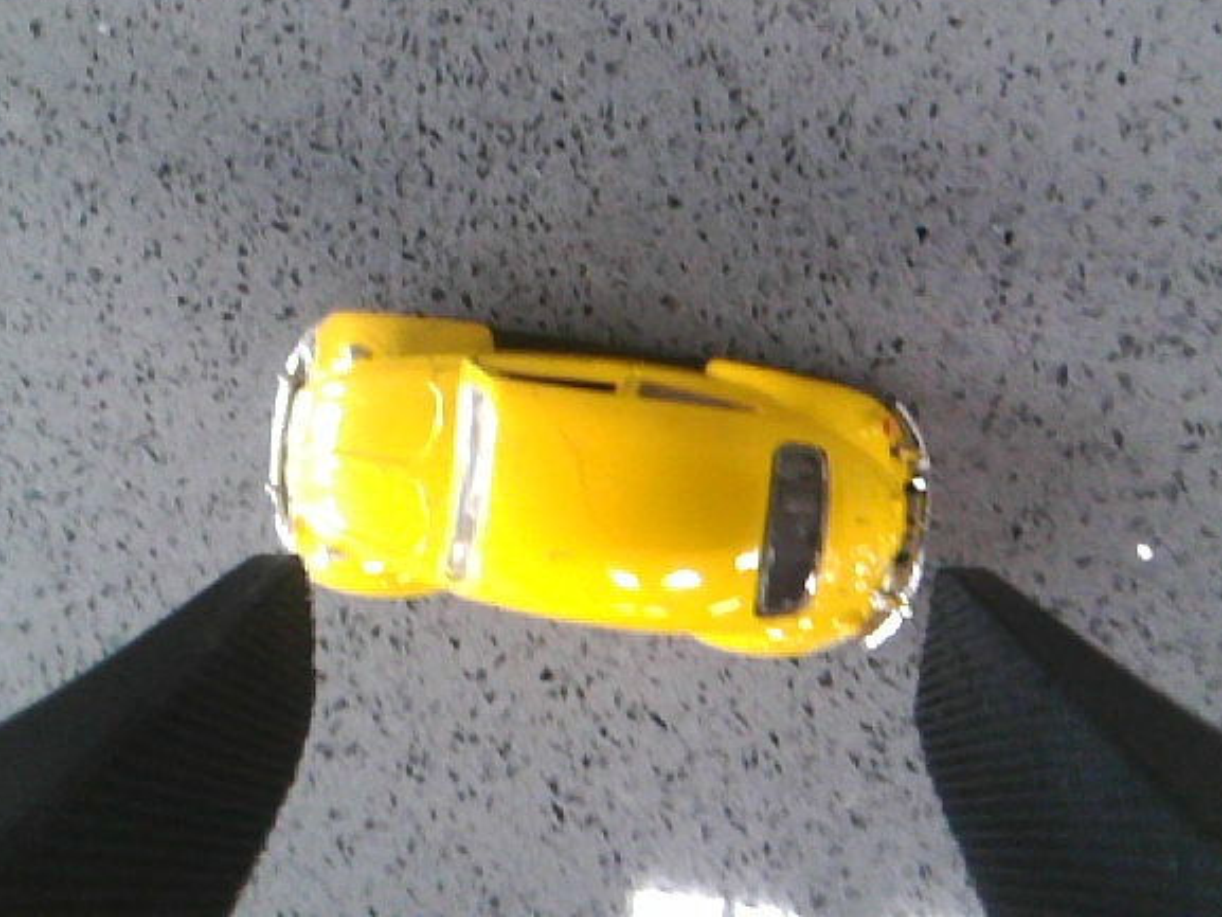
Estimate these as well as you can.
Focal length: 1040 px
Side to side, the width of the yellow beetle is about 4.3 cm.
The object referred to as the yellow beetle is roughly 11.2 cm long.
